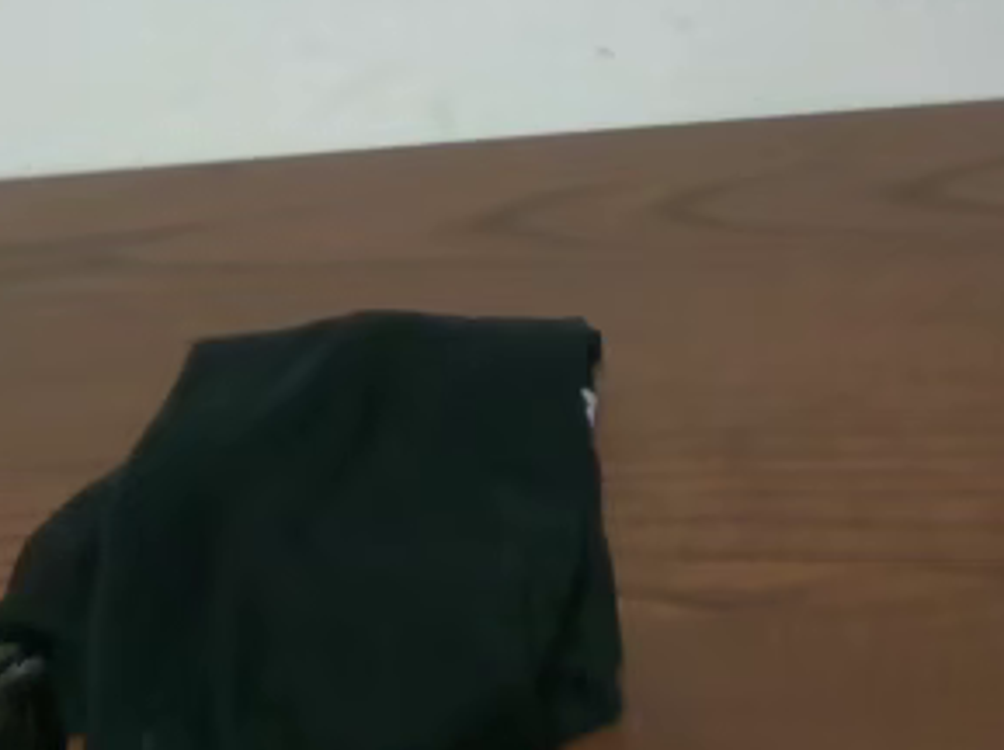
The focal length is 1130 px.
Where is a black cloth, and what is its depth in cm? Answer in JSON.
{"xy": [314, 598], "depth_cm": 29.3}
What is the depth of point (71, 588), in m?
0.31
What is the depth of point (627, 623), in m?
0.31
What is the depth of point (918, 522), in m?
0.34
